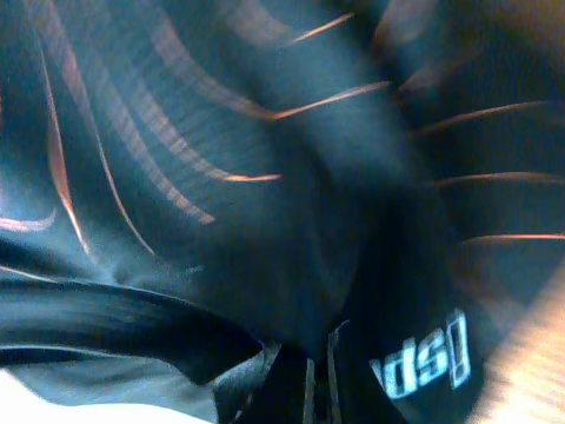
Please say distance from gripper finger tip until the black garment near <197, 224>. Reply in plain English. approx 5.6 centimetres
Lateral offset, tool tip to the logo near <447, 357>? Reply in plain English. It's 4.9 centimetres right.
How much reach is still needed along the approach axis to get level with the logo near <447, 357>? Reply in plain English. 3.6 centimetres forward.
State the up/down offset of the logo near <447, 357> from the gripper's pointing line in the gripper's frame. Reply in plain English. A correction of 3.9 centimetres down.
